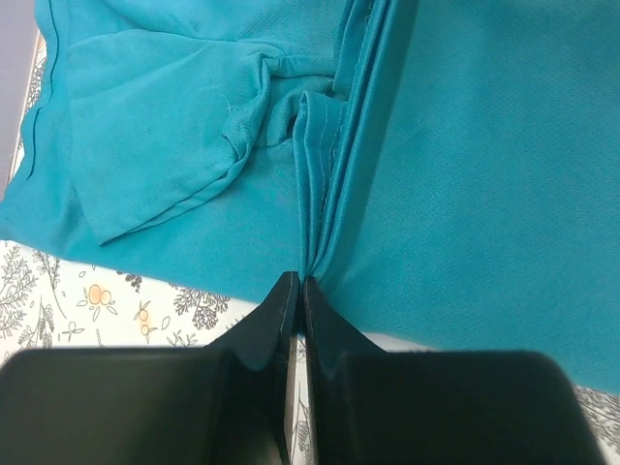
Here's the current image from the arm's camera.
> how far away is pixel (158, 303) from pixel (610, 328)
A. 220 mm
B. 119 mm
A
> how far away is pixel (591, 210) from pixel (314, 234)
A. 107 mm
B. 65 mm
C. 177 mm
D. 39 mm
A
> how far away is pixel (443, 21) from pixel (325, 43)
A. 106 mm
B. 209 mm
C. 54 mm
C
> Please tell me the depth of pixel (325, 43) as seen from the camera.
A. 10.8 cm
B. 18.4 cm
B
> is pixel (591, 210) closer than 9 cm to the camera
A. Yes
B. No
B
